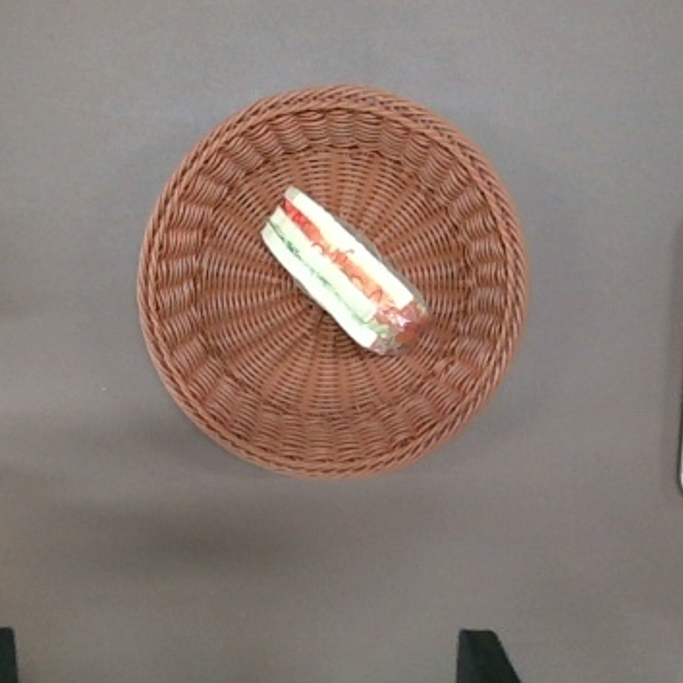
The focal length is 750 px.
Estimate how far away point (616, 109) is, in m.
0.584
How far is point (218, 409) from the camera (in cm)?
59.8
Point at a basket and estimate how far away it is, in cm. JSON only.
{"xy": [218, 342], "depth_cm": 61.6}
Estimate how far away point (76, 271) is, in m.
0.619
